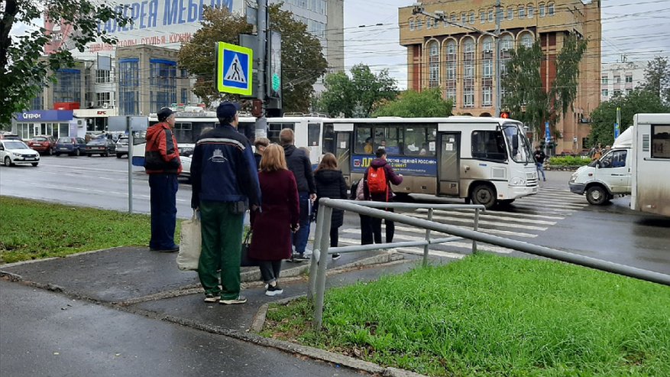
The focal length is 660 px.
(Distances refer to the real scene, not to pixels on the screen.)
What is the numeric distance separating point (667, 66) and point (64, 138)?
60.5 m

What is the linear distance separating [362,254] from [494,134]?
12334 mm

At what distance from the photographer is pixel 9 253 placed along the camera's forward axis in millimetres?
9148

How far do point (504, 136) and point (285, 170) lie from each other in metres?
14.6

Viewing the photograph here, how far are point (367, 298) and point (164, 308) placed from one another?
6.41ft

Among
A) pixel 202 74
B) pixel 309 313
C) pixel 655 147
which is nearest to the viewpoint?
pixel 309 313

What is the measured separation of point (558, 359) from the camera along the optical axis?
4703mm

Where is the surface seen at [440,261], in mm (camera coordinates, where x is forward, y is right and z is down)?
(9312, 1480, 1019)

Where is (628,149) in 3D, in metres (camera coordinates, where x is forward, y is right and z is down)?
(21.42, 9.47, -1.26)

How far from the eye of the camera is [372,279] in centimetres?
751

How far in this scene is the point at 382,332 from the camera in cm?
526

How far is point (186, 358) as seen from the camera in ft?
16.5

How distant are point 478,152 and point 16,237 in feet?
46.8

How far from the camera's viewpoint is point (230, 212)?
21.0ft

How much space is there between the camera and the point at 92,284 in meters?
7.34

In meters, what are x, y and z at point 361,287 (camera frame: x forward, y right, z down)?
(6.45, 0.26, 0.97)

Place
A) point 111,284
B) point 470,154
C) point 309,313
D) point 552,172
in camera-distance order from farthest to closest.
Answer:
point 552,172
point 470,154
point 111,284
point 309,313

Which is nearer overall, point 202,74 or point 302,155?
point 302,155

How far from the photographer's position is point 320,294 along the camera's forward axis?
216 inches

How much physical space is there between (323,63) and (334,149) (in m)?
29.9

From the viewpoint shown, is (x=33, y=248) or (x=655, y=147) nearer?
(x=33, y=248)

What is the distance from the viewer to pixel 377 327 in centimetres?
539

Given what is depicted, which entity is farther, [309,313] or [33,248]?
[33,248]
